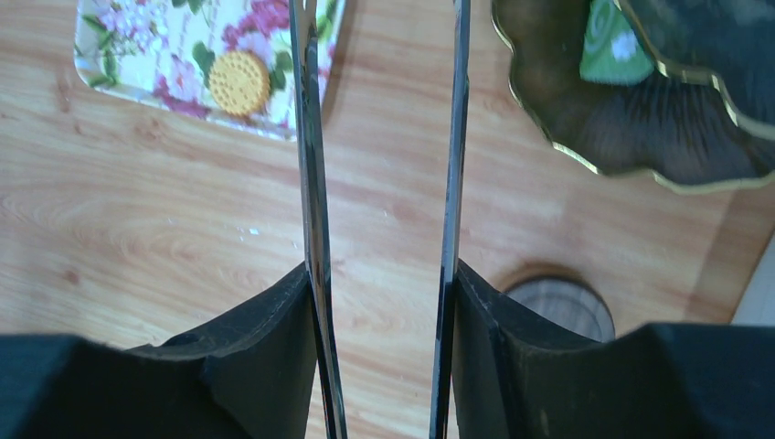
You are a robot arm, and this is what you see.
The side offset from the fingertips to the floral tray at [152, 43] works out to 18.5 cm left.
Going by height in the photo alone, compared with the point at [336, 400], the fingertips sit higher.
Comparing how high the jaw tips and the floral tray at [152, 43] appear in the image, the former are lower.
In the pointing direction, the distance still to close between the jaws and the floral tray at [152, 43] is 23.1 cm.
